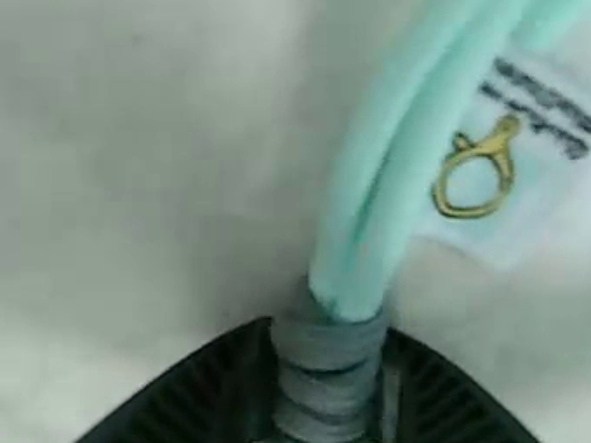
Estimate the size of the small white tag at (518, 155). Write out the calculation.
True size ~ 3.1 cm
Edge pixels: (463, 250), (564, 77)
Size in pixels = sqrt((564 - 463)**2 + (250 - 77)**2) = 200 px
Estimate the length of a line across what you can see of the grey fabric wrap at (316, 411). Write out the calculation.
True size ~ 1.5 cm
Edge pixels: (276, 406), (369, 418)
Size in pixels = sqrt((369 - 276)**2 + (418 - 406)**2) = 94 px
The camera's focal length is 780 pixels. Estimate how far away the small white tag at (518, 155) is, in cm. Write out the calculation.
Distance from the camera = focal length * true size / size in pixels = 780 * 3.1 / 200 = 12.1 cm
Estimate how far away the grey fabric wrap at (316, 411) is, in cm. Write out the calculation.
Distance from the camera = focal length * true size / size in pixels = 780 * 1.5 / 94 = 12.4 cm
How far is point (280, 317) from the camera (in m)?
0.123
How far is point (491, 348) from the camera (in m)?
0.134
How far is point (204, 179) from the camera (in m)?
0.121
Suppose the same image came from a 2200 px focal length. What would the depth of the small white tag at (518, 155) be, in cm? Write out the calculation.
Distance from the camera = focal length * true size / size in pixels = 2200 * 3.1 / 200 = 34.1 cm
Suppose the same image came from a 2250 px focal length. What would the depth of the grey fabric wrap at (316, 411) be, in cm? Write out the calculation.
Distance from the camera = focal length * true size / size in pixels = 2250 * 1.5 / 94 = 35.9 cm
